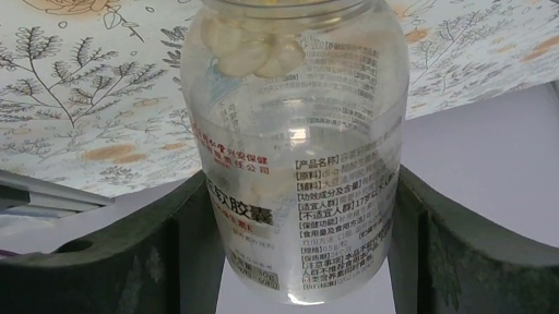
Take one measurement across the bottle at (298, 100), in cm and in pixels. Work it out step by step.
Physical size ≈ 4.4 cm
Edges: (186, 100), (405, 100)
Size in the image = 405 - 186 = 219 px
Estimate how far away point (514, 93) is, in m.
0.70
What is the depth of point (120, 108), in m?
0.24
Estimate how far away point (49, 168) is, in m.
0.33
